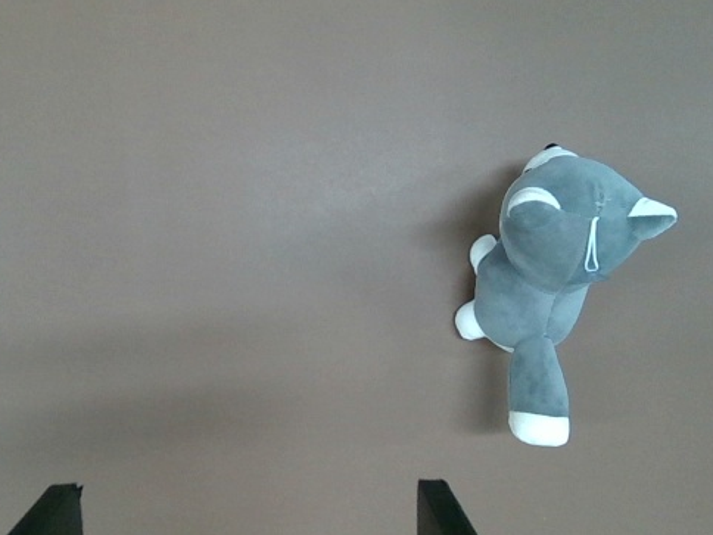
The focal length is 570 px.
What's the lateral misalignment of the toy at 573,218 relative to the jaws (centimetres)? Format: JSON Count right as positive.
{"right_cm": 24.7}
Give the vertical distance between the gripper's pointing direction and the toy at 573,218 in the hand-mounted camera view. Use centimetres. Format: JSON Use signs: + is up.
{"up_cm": 7.7}
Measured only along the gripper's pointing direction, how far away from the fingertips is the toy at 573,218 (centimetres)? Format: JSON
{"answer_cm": 30.8}
